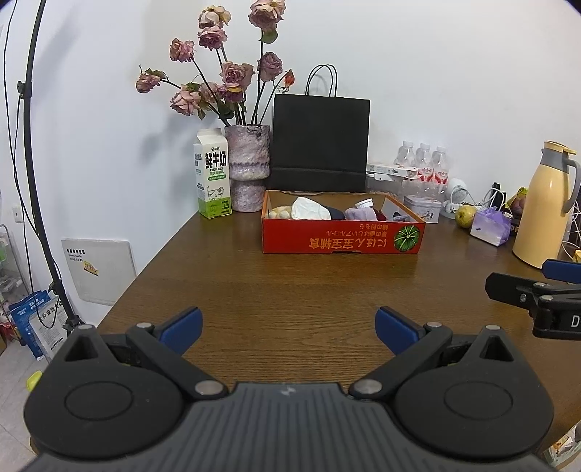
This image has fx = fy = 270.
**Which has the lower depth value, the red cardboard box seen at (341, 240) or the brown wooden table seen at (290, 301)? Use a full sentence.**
Of the red cardboard box seen at (341, 240) and the brown wooden table seen at (290, 301), the camera is closer to the brown wooden table.

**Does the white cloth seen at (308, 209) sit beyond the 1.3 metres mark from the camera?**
no

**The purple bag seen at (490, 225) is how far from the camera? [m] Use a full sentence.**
The purple bag seen at (490, 225) lies at roughly 0.589 metres from the camera.

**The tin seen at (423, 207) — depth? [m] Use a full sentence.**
From the viewpoint of this photo, the tin seen at (423, 207) is 0.709 metres away.

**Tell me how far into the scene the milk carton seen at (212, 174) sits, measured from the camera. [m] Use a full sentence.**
In camera coordinates, the milk carton seen at (212, 174) has a depth of 0.663 metres.

